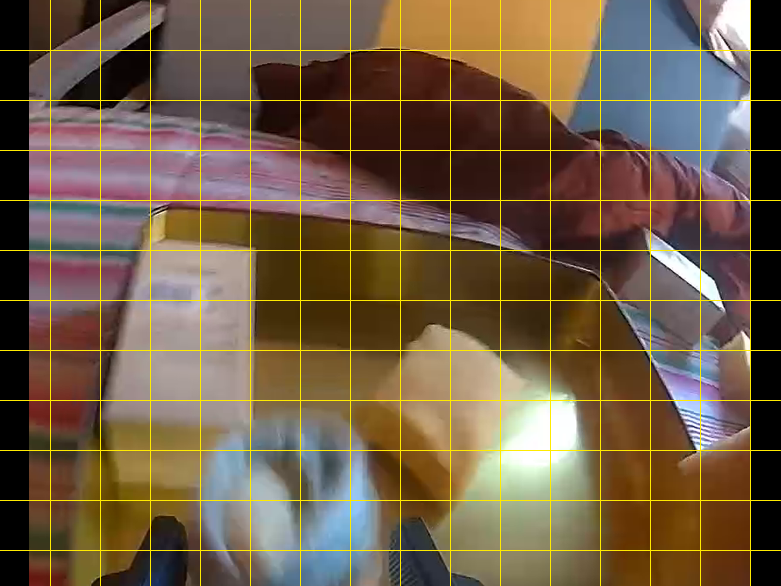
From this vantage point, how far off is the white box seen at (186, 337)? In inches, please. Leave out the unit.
7.6

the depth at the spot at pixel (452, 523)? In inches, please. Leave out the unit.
9.0

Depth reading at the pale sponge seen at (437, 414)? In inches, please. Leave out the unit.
8.9

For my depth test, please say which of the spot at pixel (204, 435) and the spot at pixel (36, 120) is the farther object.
spot at pixel (36, 120)

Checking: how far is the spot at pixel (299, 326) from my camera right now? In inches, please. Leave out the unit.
11.3

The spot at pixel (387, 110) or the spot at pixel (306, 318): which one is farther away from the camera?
spot at pixel (387, 110)

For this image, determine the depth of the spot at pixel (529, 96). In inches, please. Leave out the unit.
17.4

